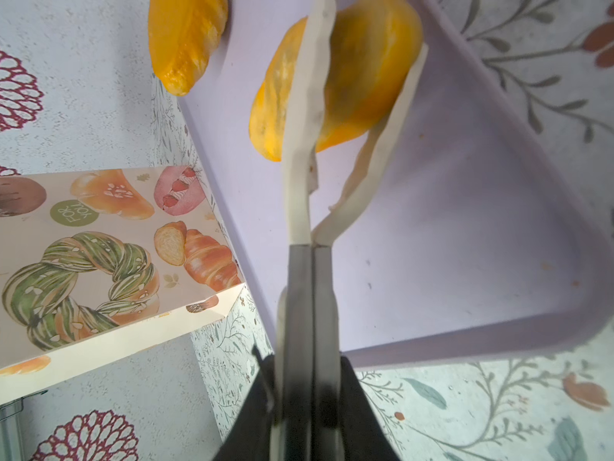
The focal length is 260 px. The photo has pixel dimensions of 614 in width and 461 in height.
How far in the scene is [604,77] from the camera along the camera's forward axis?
0.079 meters

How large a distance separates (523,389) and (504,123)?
108 millimetres

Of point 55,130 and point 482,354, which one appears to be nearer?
point 482,354

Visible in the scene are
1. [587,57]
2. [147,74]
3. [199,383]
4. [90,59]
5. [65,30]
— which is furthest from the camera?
[199,383]

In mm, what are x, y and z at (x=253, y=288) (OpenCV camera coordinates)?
(-61, 61, 295)

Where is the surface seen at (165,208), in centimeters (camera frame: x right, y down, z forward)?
(-19.0, -2.8, 34.6)

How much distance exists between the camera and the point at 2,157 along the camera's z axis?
54.6 cm

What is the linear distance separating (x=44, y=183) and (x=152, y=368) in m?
0.599

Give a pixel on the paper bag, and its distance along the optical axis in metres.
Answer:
(80, 260), 0.258 metres

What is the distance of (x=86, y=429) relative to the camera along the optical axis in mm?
610

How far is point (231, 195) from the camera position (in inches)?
12.07

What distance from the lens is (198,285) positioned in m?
0.308

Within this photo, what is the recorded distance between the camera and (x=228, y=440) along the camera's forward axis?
6.1cm

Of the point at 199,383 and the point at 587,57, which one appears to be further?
the point at 199,383

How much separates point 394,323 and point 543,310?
74 mm

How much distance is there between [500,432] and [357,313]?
8.9 cm

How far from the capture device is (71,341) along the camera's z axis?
0.747ft

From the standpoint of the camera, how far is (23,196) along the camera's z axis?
0.875 ft
